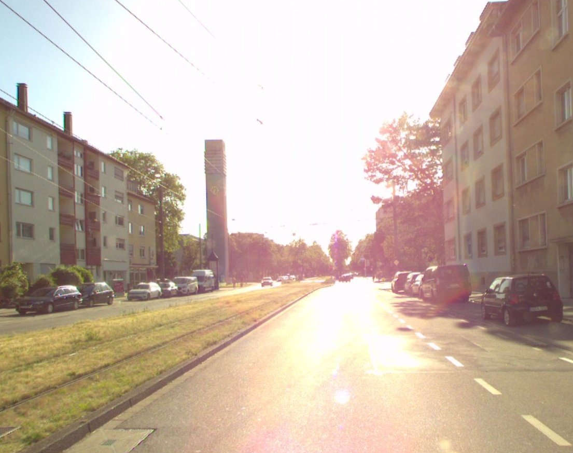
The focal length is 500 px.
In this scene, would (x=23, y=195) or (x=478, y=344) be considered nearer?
(x=478, y=344)

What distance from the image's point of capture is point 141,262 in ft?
227

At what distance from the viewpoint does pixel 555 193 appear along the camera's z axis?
20.1 m

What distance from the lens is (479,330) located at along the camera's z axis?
1344 cm

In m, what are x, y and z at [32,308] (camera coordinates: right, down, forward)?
(-13.93, 4.62, 29.26)

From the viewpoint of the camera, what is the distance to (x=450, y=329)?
13.7 m

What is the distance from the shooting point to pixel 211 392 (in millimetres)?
6760

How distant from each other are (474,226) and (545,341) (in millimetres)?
22555

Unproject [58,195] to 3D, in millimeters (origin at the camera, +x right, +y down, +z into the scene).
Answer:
(-21040, -2596, 50012)

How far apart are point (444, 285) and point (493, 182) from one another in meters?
7.86

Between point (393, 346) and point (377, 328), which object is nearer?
point (393, 346)

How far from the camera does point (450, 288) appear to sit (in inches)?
959

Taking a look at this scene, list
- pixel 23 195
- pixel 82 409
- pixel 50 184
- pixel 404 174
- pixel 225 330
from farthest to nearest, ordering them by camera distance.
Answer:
1. pixel 404 174
2. pixel 50 184
3. pixel 23 195
4. pixel 225 330
5. pixel 82 409

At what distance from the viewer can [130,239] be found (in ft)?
217

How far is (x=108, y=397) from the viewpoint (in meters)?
6.20

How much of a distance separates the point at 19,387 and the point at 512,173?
955 inches

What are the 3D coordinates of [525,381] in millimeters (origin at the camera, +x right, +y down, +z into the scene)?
(3496, 2217, 6855)

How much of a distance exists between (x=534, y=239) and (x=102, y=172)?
48355mm

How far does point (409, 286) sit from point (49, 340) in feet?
90.0

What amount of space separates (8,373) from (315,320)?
34.5ft

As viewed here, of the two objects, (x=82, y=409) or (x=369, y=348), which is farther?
(x=369, y=348)

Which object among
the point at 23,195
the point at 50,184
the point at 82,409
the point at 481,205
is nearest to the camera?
the point at 82,409

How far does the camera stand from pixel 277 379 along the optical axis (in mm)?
7510
